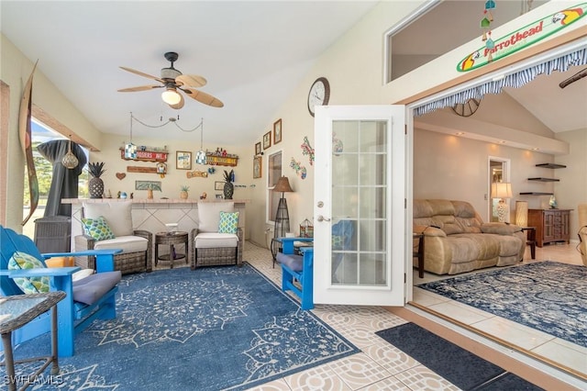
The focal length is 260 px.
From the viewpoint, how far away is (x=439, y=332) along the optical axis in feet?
7.45

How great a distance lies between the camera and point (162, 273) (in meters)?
4.00

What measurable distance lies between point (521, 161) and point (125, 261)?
9044 mm

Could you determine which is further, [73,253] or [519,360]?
[73,253]

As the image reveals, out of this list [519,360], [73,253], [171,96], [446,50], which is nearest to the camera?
[519,360]

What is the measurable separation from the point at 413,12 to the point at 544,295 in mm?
3525

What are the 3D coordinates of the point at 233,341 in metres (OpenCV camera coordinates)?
(-0.49, 1.20, 2.12)

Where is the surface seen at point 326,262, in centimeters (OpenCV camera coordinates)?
(34, 71, 271)

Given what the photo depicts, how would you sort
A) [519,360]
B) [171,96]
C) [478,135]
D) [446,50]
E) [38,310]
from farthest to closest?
[478,135] → [446,50] → [171,96] → [519,360] → [38,310]

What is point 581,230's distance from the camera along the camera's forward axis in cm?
428

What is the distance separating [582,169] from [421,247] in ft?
21.2

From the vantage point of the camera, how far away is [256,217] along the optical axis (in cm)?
682

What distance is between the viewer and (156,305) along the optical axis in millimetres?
2811

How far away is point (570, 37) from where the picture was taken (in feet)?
5.01

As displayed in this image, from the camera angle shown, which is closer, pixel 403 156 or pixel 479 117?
pixel 403 156

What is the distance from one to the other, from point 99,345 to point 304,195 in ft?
10.7

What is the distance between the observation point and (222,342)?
2104mm

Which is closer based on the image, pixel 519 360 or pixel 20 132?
pixel 519 360

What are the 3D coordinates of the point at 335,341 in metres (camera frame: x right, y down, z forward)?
(0.35, 1.22, 2.14)

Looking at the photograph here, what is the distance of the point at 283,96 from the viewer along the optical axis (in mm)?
5168

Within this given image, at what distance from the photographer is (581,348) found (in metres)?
1.97

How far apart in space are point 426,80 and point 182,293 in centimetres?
355

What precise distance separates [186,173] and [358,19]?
5.43 meters
